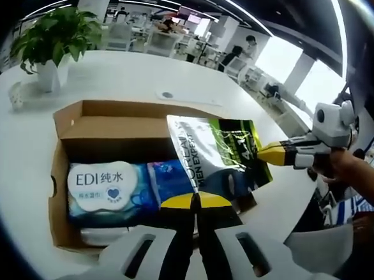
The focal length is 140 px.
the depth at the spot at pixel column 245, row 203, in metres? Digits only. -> 0.193
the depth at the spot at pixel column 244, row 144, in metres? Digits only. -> 0.193
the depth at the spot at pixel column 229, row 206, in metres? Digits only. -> 0.078
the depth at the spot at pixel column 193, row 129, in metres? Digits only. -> 0.170
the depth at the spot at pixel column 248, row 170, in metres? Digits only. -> 0.177
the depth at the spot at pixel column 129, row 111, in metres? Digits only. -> 0.308
